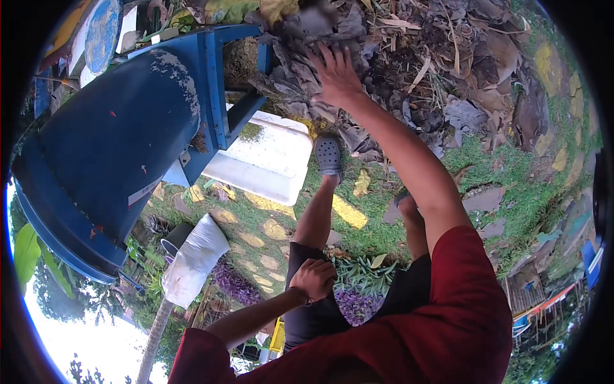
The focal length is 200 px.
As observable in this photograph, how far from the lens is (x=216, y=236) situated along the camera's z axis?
1.60 meters

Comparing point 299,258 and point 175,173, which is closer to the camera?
point 175,173

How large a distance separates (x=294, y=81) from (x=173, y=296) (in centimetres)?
165.9

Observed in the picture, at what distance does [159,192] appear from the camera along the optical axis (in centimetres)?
146.9

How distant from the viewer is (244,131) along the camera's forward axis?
872mm

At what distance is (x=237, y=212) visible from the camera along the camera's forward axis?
142.5 centimetres

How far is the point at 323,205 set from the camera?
2.483 ft

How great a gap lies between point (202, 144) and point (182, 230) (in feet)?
5.67

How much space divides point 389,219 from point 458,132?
2.153ft

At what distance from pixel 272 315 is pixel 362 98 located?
20.46 inches

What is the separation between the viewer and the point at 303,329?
1.586 ft

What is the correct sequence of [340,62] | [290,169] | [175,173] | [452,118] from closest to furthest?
[340,62], [175,173], [452,118], [290,169]

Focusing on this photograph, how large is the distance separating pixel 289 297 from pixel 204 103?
49.9 centimetres

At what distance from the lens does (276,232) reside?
1.46 m

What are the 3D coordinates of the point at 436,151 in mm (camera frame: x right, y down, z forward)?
(530, -190, 680)

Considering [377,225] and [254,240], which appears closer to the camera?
[377,225]

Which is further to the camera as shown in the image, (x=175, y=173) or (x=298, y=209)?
(x=298, y=209)

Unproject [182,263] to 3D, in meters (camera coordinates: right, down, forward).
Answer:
(-1.049, 0.544, 1.297)

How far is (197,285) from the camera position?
1.30 meters

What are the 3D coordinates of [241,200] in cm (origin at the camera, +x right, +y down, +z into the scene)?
(-46.7, 2.3, 129.3)

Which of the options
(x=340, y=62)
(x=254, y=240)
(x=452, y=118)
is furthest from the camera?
(x=254, y=240)

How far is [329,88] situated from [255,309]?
1.726ft

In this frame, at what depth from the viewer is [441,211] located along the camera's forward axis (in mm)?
236
